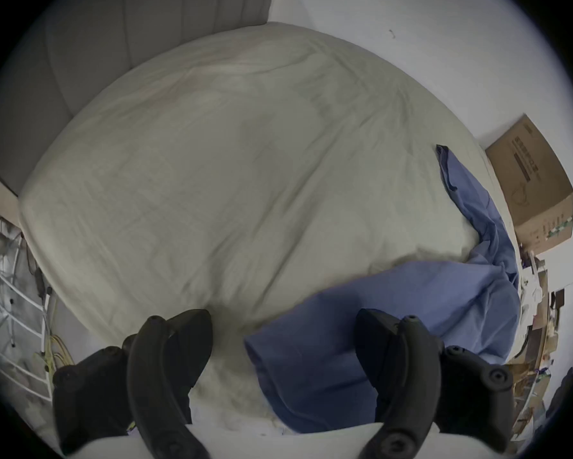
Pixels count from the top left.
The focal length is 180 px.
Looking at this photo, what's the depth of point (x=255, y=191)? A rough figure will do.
Somewhere near 11 centimetres.
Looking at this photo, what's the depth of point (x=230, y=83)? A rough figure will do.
Somewhere near 15 centimetres.
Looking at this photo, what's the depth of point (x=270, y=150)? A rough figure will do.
Somewhere near 13 centimetres.
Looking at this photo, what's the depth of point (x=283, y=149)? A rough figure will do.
Somewhere near 13 centimetres.
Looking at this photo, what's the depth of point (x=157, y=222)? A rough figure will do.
Somewhere near 9 centimetres.
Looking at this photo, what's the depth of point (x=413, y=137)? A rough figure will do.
Somewhere near 21 centimetres.
